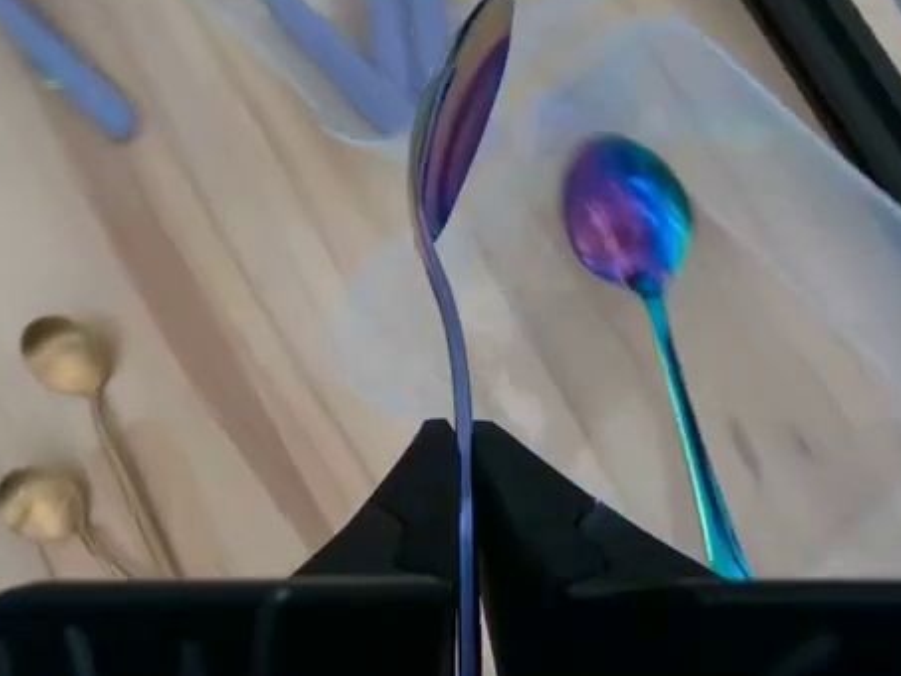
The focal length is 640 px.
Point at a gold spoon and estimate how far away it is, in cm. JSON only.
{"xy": [40, 492], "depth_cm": 29.6}
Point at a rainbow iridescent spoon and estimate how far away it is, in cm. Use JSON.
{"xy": [460, 94], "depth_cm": 13.3}
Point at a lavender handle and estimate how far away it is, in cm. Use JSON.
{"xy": [380, 102], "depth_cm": 25.9}
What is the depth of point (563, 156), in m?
0.26
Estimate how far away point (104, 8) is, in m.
0.30
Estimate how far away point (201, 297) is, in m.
0.29
